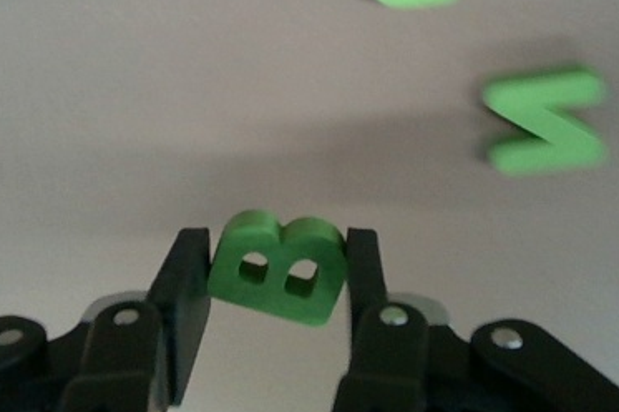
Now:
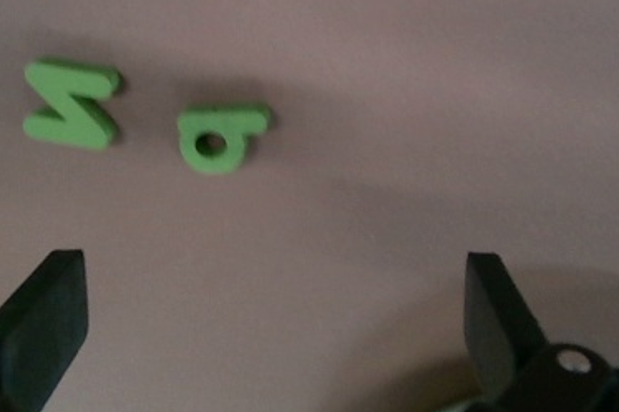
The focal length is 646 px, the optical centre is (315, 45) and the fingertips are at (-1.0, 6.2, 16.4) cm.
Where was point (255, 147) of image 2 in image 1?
out of view
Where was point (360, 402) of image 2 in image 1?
out of view
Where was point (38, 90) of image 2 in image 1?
[508, 116]
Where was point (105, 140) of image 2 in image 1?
[601, 148]
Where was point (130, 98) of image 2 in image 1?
[614, 92]
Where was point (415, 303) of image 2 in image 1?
out of view
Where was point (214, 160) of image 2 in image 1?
out of view
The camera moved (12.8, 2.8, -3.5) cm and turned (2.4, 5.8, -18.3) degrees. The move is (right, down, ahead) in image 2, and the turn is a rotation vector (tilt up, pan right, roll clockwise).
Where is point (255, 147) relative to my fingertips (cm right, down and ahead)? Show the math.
Same point in image 1: out of view, so can't triangulate
Depth ≈ 24.0 cm
Right of the camera = (x - centre x) · depth / focal length = (255 - 315) · 24.0 / 646 = -2.2 cm
Down from the camera = (y - centre y) · depth / focal length = (147 - 45) · 24.0 / 646 = 3.8 cm
From the fingertips = (right, down, depth) - fingertips = (-2.2, 3.8, 24.0) - (-1.0, 6.2, 16.4) = (-1.2, -2.4, 7.6) cm
Would the fingertips close on that exact spot? no
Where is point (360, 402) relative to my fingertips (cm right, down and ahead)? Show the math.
Same point in image 1: out of view, so can't triangulate
Depth ≈ 27.1 cm
Right of the camera ≈ 1.9 cm
Down from the camera ≈ 15.2 cm
From the fingertips = (right, down, depth) - fingertips = (1.9, 15.2, 27.1) - (-1.0, 6.2, 16.4) = (2.9, 9.0, 10.7) cm
Would the fingertips close on that exact spot? no
